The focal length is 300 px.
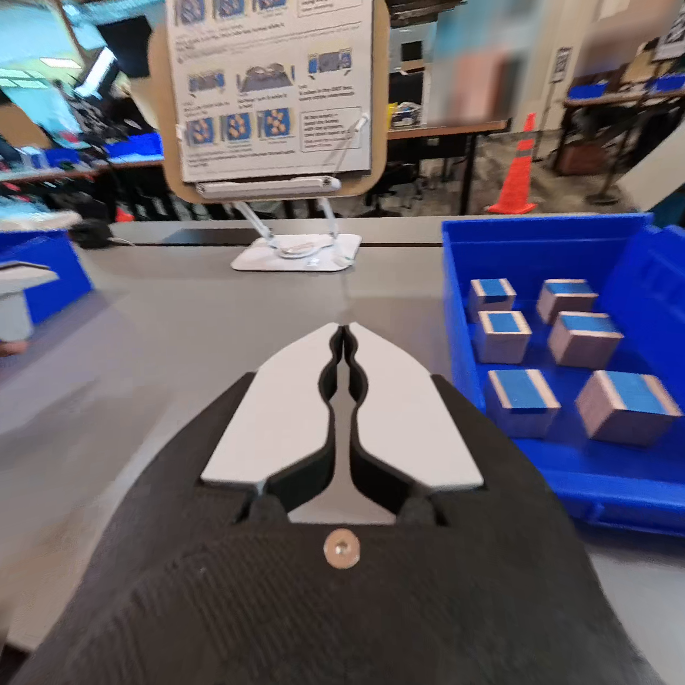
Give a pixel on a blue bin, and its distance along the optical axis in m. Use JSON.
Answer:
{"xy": [527, 233], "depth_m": 0.345}

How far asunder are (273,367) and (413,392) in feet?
0.15

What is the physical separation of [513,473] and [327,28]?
0.52 meters

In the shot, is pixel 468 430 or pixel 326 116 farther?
pixel 326 116

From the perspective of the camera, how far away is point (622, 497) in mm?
151

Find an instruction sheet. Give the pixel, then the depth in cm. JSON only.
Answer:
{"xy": [273, 83], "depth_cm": 39.7}

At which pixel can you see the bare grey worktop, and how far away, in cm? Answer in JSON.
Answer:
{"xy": [219, 333], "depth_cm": 39.8}

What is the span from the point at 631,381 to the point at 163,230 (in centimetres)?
93.1

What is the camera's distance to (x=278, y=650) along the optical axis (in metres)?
0.04

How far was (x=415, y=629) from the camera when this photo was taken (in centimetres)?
4.2

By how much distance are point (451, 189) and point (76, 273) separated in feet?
12.30

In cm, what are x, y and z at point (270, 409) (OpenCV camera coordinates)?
(-2.0, 1.9, 8.3)

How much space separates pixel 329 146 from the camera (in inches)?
15.82

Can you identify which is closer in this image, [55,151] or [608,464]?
[608,464]

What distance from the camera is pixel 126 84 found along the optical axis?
2.44m

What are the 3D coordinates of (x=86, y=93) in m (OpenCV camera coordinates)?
(-1.395, -1.356, 1.637)

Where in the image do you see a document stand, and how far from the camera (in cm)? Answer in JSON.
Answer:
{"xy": [296, 252], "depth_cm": 55.5}

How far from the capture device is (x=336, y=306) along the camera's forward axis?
1.387ft

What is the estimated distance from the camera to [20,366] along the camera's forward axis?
1.249 feet

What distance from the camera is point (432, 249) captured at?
0.54 m

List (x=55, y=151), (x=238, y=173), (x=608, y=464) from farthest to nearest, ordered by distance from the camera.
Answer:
1. (x=55, y=151)
2. (x=238, y=173)
3. (x=608, y=464)
